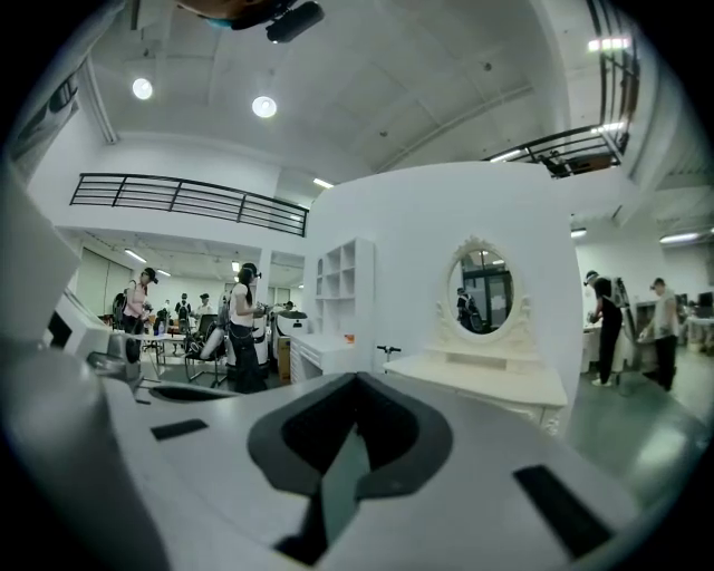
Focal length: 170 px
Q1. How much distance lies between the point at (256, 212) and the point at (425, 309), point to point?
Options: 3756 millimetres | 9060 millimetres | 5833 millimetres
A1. 3756 millimetres

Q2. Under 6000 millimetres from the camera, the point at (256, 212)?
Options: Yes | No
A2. Yes

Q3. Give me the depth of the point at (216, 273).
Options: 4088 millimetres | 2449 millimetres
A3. 4088 millimetres

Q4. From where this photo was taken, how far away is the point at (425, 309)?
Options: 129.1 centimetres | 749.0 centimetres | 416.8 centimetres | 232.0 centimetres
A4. 129.1 centimetres

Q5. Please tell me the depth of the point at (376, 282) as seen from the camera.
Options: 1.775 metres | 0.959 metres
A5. 1.775 metres

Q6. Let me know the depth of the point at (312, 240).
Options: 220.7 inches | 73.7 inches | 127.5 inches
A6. 127.5 inches

